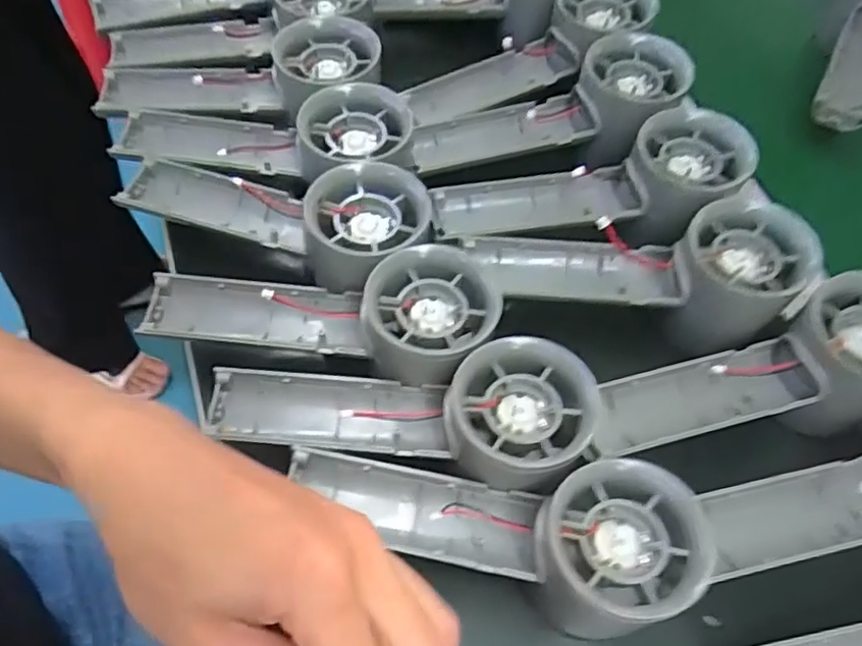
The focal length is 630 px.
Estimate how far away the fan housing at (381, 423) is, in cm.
26.6
